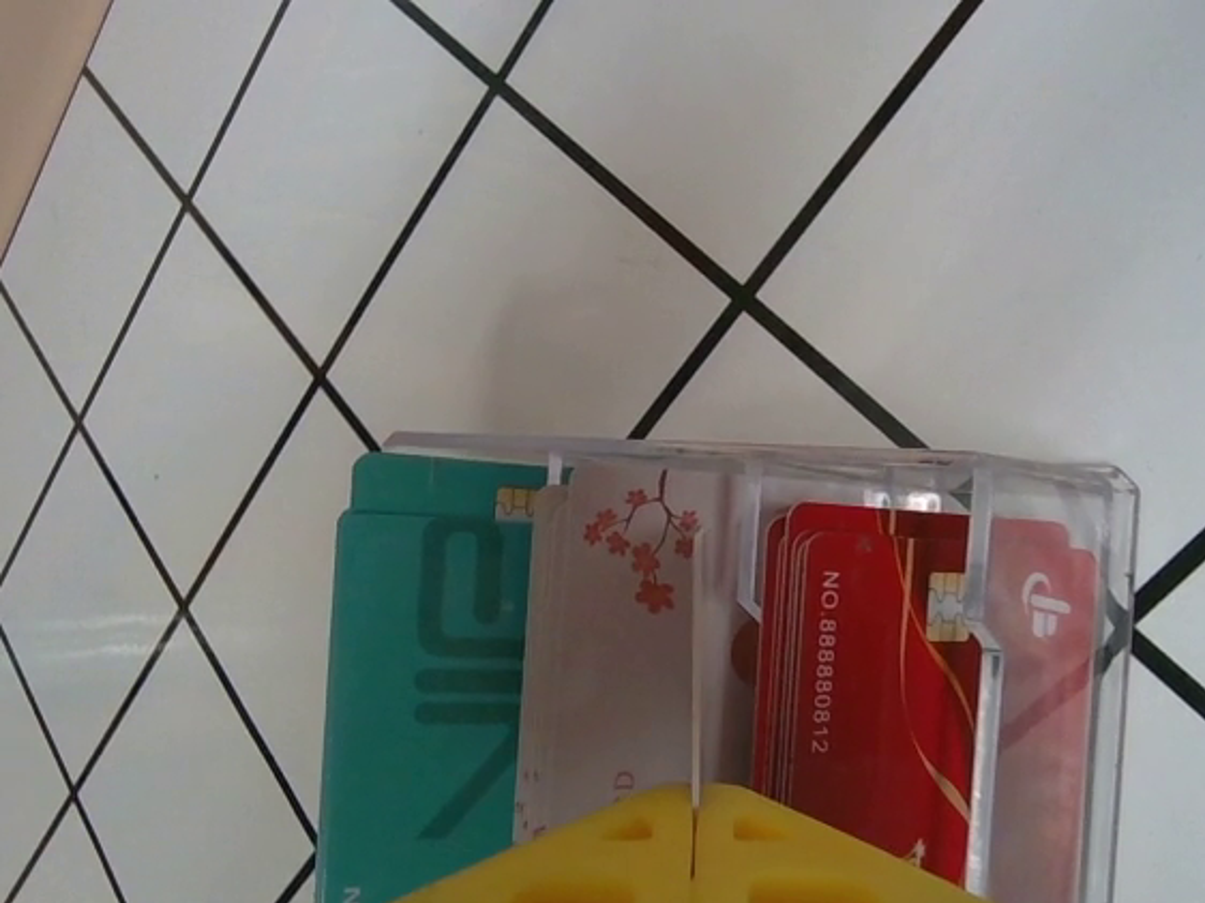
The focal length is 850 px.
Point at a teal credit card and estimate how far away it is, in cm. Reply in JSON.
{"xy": [432, 558], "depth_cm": 14.3}
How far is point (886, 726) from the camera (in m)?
0.128
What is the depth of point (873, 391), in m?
0.171
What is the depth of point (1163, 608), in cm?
14.5
